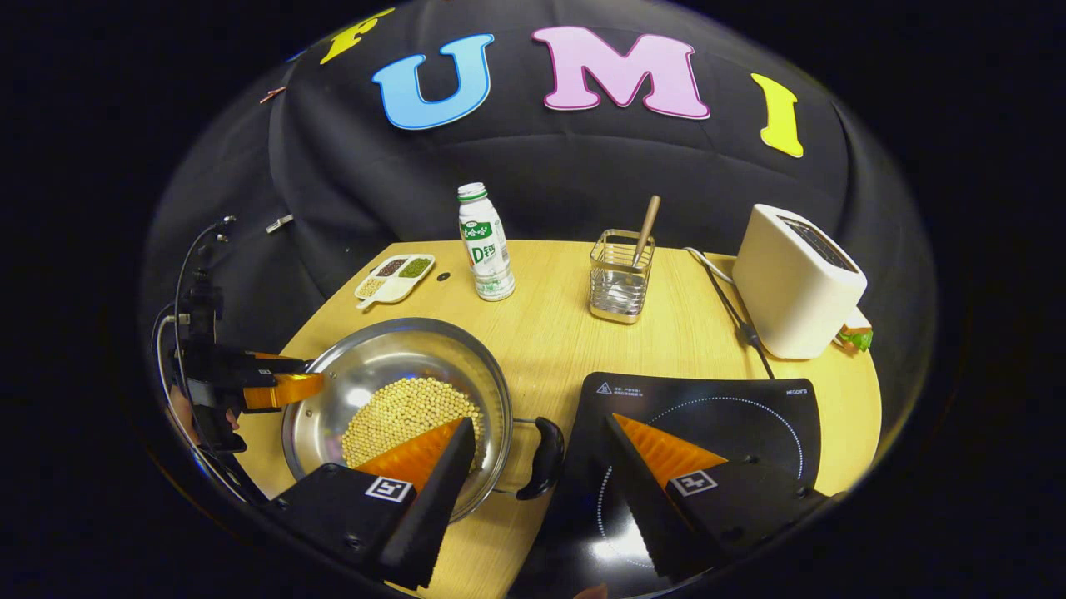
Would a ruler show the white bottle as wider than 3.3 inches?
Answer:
nope
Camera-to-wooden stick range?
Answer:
13.8 inches
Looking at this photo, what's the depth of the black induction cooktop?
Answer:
7.2 inches
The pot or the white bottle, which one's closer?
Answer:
the pot
